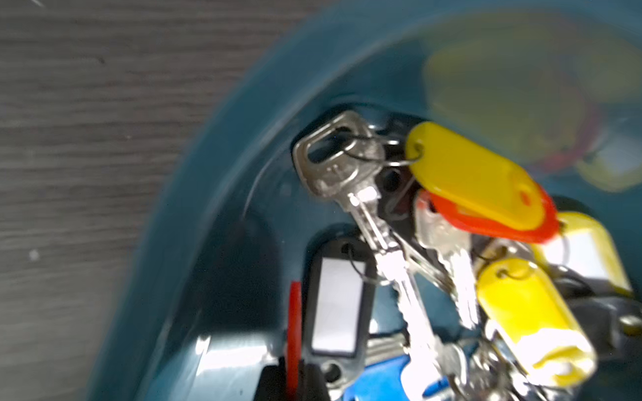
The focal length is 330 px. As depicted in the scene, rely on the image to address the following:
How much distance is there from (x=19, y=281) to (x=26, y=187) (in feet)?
0.085

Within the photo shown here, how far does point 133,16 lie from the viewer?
3.17 inches

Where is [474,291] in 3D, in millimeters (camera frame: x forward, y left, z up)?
(117, -50, -28)

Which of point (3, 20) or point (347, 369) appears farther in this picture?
point (347, 369)

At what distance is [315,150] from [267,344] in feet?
0.206

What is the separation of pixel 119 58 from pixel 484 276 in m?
0.125

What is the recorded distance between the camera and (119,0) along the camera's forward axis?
0.259 feet

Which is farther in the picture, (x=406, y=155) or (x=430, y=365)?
(x=430, y=365)

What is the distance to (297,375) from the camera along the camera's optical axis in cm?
8.5

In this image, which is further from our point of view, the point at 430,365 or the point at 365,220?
the point at 430,365

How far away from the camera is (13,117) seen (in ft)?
0.251

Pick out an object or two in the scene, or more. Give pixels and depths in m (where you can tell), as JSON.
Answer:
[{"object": "storage box", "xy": [192, 272]}, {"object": "red tag", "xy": [294, 319], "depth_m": 0.094}, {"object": "keys", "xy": [392, 267], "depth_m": 0.110}]

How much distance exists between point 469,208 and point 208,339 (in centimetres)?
8.7

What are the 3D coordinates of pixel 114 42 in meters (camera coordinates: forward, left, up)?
(0.080, 0.054, 0.039)

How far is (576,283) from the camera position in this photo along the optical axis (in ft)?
0.387

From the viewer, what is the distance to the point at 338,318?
0.365ft

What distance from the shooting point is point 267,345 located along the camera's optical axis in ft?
0.362

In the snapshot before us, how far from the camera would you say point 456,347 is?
128 mm
